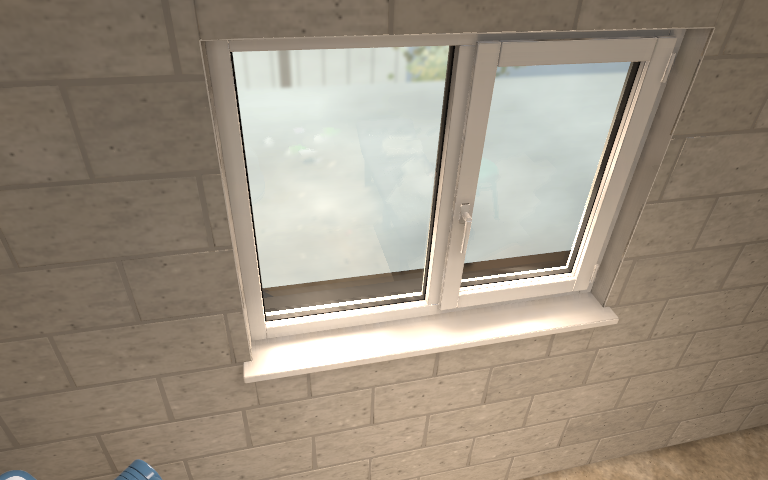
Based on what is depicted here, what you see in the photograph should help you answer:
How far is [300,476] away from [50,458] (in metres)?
0.871

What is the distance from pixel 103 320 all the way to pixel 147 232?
1.044 feet

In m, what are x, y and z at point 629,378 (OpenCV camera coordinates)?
(1.047, 0.591, 2.235)

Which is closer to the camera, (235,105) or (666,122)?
(235,105)

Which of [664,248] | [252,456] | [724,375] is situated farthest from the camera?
[724,375]

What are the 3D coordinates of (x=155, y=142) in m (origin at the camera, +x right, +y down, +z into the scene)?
(-0.506, -0.216, 1.161)

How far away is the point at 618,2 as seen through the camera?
122.4cm

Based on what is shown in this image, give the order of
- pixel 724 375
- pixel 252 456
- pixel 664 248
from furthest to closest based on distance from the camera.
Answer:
pixel 724 375
pixel 252 456
pixel 664 248

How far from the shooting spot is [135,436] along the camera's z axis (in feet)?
5.611

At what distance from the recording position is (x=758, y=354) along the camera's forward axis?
7.795ft

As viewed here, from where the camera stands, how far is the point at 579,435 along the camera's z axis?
2.423 m

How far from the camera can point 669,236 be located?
175.4 centimetres

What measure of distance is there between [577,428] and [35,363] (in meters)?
2.127

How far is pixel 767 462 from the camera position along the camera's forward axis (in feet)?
8.782

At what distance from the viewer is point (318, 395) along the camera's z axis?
5.942ft

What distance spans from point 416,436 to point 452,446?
8.22 inches

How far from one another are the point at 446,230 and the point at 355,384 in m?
0.639

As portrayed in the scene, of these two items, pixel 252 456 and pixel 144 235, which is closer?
pixel 144 235

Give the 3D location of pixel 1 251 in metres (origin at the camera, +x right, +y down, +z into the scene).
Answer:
(-0.895, 0.027, 1.226)

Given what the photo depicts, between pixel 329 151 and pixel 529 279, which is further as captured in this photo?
pixel 329 151

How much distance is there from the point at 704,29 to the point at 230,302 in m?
1.456

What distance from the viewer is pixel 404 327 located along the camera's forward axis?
1.778 metres

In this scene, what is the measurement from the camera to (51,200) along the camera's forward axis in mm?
1182
